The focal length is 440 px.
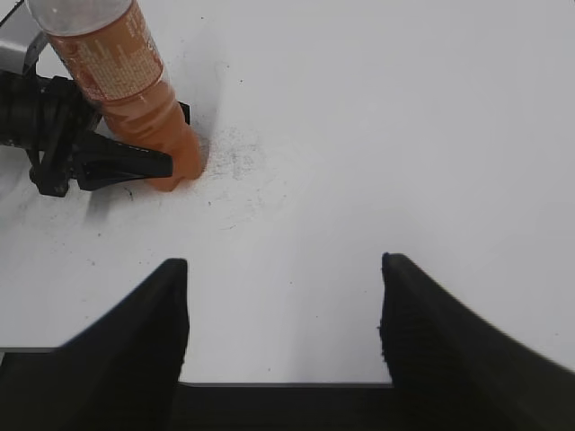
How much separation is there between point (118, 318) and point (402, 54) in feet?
1.431

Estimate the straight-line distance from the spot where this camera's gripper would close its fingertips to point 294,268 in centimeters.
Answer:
22.0

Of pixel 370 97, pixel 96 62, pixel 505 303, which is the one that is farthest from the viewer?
pixel 370 97

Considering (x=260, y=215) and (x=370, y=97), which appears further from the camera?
(x=370, y=97)

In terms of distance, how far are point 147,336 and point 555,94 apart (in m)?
0.438

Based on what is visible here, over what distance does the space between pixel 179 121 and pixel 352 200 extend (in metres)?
0.154

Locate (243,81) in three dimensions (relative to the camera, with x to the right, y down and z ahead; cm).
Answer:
(-4.8, -12.2, 46.0)

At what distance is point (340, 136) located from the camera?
40.7 cm

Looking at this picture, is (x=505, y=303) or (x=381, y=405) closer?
(x=381, y=405)

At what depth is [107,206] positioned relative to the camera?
386mm

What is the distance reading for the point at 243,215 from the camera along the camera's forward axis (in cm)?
36.9

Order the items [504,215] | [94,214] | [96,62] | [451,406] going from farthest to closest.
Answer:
[94,214] > [504,215] > [96,62] > [451,406]

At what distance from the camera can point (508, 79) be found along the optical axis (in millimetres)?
425

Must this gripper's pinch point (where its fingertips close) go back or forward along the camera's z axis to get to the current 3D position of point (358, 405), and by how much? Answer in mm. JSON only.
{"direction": "forward", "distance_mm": 163}

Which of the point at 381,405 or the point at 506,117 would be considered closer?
the point at 381,405

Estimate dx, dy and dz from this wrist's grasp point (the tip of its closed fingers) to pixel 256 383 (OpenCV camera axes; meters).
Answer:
(-0.021, 0.099, 0.175)

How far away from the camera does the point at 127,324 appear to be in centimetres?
8.6

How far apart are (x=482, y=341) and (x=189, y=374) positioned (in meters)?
0.265

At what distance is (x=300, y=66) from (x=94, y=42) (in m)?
0.245

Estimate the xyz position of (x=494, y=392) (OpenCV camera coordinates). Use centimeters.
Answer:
(2.9, 2.7, 6.2)

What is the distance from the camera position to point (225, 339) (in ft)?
1.029

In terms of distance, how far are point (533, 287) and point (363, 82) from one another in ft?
0.792

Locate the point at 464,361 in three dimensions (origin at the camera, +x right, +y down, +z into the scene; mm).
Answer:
(28, 26, 71)

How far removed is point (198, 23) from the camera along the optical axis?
0.520 meters

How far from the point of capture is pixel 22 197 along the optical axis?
1.309ft

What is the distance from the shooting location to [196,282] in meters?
0.340

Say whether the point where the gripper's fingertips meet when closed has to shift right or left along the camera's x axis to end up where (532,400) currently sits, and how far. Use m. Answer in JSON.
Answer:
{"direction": "right", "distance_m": 0.034}
